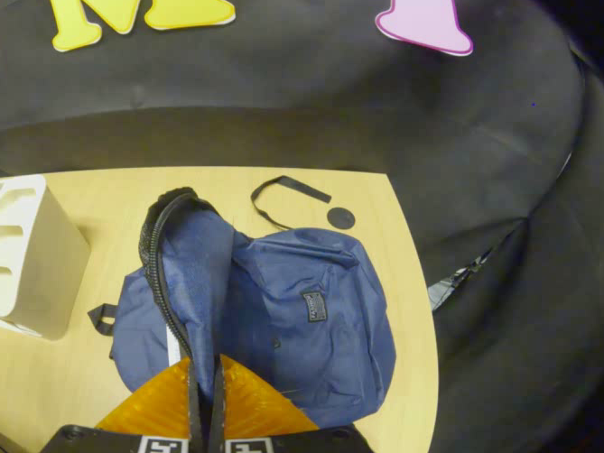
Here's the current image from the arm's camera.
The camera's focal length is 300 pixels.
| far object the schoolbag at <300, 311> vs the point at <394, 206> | The point at <394, 206>. |
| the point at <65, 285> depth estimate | 33 centimeters. |
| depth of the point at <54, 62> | 31 centimeters. |
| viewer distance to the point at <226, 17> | 33 centimeters. |
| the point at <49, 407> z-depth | 22 centimeters. |
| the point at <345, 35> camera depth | 35 centimeters. |
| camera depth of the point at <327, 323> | 38 centimeters. |
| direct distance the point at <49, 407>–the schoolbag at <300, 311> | 43 centimeters. |
